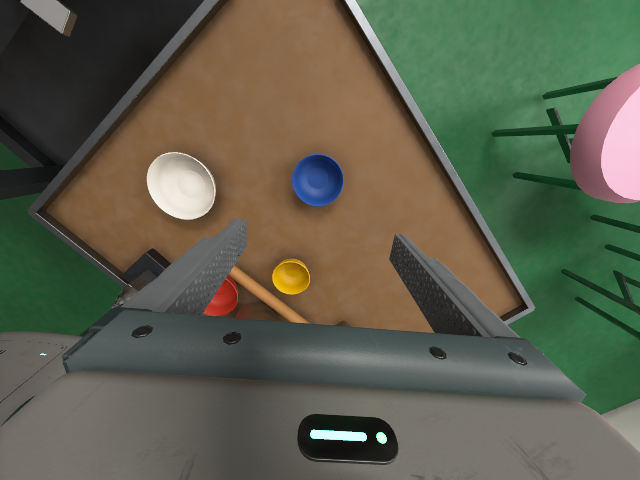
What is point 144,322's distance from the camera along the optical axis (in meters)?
0.071

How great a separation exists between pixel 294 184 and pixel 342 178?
102mm

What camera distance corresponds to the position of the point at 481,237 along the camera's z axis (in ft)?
2.047

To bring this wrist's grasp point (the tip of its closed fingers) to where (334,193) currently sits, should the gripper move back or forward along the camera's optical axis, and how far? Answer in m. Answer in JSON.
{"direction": "forward", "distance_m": 0.339}

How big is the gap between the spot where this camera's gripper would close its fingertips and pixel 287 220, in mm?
404

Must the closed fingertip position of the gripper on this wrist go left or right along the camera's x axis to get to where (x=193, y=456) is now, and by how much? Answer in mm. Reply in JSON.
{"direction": "left", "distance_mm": 22}

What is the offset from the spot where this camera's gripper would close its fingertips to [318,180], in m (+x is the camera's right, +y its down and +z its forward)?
(-0.004, -0.135, 0.353)

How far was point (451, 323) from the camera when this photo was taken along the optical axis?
0.117 meters

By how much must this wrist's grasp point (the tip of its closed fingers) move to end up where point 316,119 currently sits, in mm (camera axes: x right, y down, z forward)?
(-8, -253, 314)

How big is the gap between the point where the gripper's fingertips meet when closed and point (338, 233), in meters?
0.410

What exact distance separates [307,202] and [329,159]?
3.94 inches

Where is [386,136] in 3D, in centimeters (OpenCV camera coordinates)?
(14.3, -22.3, 53.6)

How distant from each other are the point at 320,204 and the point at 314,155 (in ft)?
0.334

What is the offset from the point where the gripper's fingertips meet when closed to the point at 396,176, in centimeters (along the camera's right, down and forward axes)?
(17.4, -14.5, 35.8)

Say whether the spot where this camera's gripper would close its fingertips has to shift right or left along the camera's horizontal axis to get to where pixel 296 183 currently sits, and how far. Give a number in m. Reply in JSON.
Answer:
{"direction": "left", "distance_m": 0.051}

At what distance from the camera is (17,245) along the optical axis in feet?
4.761

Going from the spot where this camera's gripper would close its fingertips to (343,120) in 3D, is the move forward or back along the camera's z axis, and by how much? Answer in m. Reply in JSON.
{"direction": "forward", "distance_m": 0.315}

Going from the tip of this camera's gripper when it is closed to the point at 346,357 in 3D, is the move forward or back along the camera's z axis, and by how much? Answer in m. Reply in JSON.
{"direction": "back", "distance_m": 0.142}

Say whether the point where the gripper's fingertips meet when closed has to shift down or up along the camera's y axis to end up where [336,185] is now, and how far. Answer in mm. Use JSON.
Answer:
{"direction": "up", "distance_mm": 121}

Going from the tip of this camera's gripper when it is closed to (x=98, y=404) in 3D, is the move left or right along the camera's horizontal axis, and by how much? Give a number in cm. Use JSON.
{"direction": "left", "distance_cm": 4.4}
